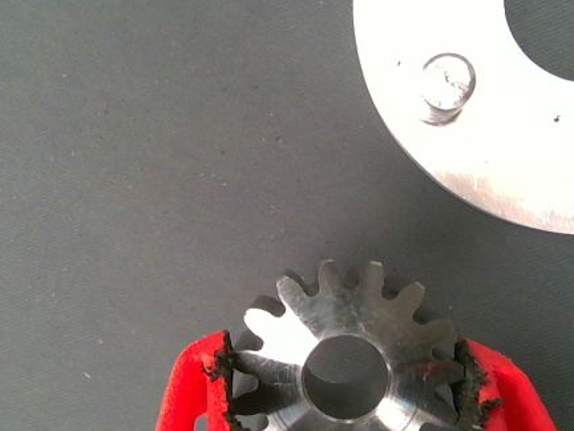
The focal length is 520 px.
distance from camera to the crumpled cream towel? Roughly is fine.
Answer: I don't see any crumpled cream towel in this image.
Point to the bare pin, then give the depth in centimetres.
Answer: (445, 83), 15 cm
